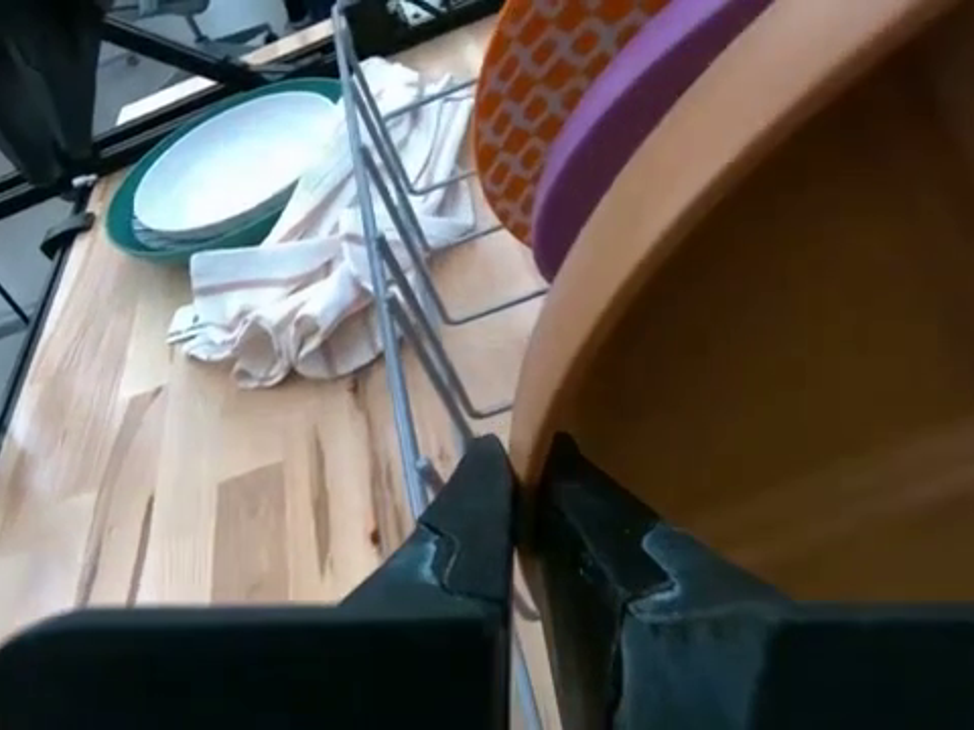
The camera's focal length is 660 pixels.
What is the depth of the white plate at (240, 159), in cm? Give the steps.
Real size ≈ 19.4 cm
Edges: (141, 221), (329, 101)
Size in the image = √((329 - 141)² + (221 - 101)²) = 223 px
Depth = focal length × real size / size in the image = 660 × 19.4 / 223 = 57.4 cm
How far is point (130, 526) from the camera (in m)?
0.393
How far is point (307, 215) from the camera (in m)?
0.467
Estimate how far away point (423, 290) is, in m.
0.441
